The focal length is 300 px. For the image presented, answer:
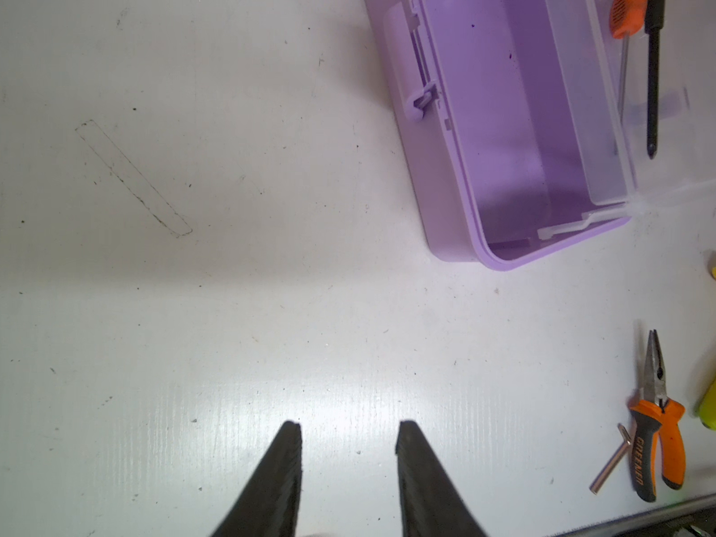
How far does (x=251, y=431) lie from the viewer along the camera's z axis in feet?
0.709

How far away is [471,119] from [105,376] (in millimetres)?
340

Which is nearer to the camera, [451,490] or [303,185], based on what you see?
[451,490]

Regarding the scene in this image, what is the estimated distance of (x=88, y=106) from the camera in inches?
7.53

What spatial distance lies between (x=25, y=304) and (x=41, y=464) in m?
0.093

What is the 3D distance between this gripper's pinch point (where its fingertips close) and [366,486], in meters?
0.185

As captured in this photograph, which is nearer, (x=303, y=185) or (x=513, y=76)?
(x=303, y=185)

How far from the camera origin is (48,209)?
184 mm

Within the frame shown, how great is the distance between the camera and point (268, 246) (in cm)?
22.3

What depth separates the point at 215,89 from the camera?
0.214 m

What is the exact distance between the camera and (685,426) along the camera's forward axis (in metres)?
0.354

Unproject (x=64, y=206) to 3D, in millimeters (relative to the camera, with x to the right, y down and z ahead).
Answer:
(-188, -37, 186)

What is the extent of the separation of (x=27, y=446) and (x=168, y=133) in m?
0.204

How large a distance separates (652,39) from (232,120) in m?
0.296

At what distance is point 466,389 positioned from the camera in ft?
0.884

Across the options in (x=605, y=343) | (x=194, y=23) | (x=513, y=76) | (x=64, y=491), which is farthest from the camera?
(x=605, y=343)

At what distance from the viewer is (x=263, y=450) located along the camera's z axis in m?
0.218

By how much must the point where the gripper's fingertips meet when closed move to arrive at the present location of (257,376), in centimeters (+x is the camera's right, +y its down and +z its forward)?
(-7.1, 2.3, 12.4)

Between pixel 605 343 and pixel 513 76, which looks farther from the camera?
pixel 605 343

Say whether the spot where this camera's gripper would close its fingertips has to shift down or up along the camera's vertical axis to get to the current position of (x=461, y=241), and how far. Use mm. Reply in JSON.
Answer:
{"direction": "up", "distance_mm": 68}

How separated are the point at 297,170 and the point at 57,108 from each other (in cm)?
15.4

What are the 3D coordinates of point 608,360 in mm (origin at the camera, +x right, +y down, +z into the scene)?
(264, 90, 321)

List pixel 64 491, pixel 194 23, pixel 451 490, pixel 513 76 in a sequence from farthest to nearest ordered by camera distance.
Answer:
pixel 513 76 → pixel 194 23 → pixel 64 491 → pixel 451 490

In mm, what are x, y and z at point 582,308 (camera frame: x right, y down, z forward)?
(229, 39, 311)

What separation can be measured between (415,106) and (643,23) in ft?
0.513

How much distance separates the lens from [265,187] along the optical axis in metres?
0.223

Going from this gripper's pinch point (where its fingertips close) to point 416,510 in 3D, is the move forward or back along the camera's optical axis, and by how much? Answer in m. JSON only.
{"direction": "back", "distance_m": 0.023}
